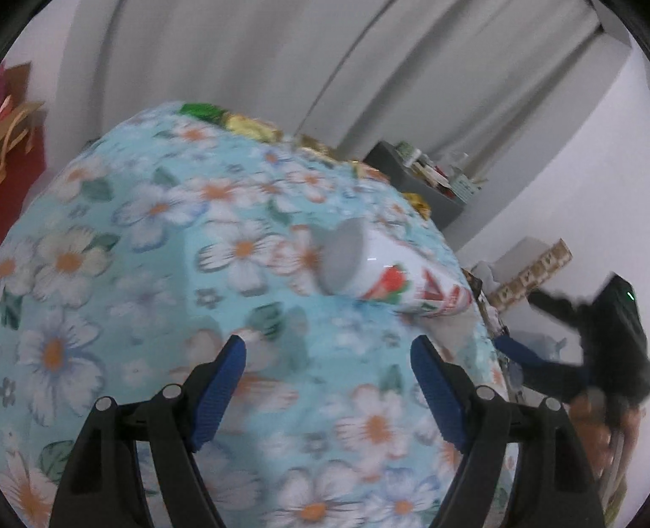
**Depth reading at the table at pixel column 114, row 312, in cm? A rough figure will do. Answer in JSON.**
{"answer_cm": 12}

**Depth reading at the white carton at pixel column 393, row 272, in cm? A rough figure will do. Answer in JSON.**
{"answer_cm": 20}

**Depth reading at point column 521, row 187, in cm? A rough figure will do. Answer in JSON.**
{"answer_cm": 112}

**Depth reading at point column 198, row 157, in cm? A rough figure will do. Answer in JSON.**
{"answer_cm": 24}

